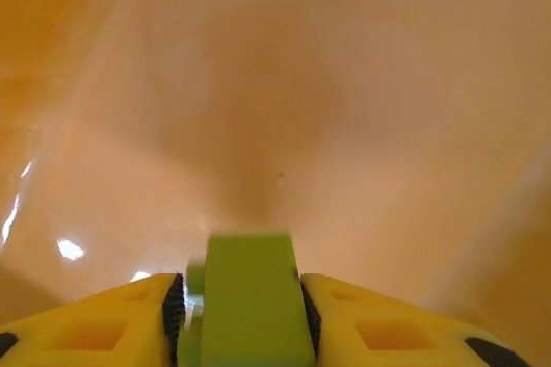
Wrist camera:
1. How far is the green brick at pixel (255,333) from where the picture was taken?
7.2 cm
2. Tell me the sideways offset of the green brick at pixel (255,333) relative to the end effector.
right 0.3 cm
